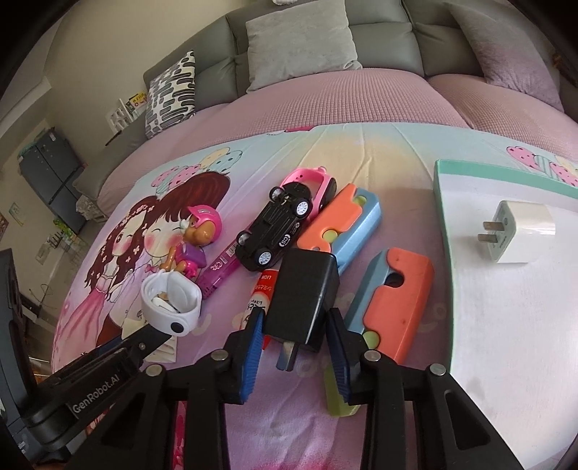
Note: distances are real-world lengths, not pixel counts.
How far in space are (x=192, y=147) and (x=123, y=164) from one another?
0.742 m

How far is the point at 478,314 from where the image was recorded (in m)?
0.096

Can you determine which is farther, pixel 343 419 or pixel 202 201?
pixel 202 201

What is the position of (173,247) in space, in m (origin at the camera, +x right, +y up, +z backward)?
(-0.113, 0.007, -0.189)

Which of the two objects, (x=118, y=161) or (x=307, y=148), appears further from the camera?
(x=118, y=161)

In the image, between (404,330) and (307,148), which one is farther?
(307,148)

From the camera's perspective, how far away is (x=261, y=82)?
0.581 m

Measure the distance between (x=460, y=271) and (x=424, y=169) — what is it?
111mm

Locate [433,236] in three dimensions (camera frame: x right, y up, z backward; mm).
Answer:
(102, 14, -138)

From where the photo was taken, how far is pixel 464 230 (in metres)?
0.127

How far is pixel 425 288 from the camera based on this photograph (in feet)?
0.349

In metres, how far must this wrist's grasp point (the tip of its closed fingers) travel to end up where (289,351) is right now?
0.024

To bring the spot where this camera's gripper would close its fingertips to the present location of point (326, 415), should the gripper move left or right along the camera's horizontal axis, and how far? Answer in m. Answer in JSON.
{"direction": "right", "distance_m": 0.018}

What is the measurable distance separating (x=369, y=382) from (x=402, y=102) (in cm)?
43.2

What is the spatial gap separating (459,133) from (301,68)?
579 mm

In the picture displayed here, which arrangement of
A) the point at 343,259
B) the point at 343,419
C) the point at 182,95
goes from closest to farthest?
the point at 343,419, the point at 343,259, the point at 182,95

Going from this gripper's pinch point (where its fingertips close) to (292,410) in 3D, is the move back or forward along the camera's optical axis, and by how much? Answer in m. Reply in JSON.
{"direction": "back", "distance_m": 0.022}

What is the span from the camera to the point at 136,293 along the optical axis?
0.688 feet

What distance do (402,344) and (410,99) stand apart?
426 millimetres

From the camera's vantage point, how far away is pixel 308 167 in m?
0.223

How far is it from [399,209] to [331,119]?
0.841ft

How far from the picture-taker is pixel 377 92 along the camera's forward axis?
0.340 meters

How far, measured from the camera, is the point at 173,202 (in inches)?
10.92

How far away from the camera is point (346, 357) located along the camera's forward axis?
77mm

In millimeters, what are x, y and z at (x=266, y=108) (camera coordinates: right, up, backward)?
(-63, 341, -433)

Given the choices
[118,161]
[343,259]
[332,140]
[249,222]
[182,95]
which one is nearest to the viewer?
[343,259]

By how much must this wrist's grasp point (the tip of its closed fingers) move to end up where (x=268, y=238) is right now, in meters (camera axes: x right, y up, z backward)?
(-0.018, 0.048, -0.026)
